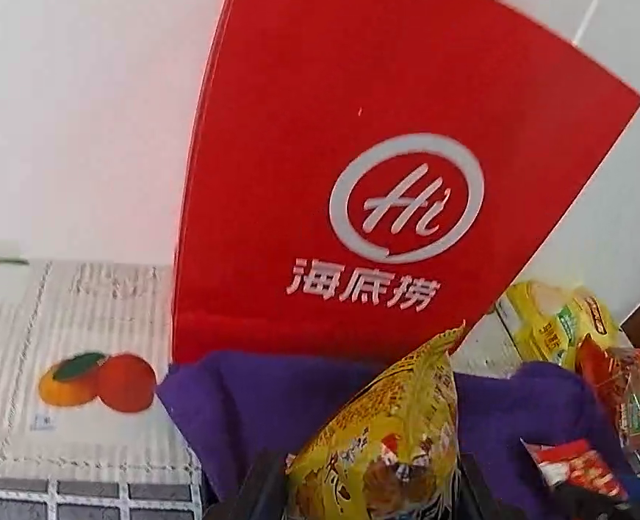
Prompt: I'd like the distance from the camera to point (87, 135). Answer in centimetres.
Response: Estimated at 28 cm.

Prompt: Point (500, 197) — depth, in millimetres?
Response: 242 mm, roughly.

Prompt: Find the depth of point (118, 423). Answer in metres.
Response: Around 0.25 m.

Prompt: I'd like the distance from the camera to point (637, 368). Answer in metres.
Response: Maybe 0.35 m.

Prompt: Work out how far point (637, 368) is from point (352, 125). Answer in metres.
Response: About 0.37 m, straight-line.

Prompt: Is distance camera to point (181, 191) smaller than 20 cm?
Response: Nope.

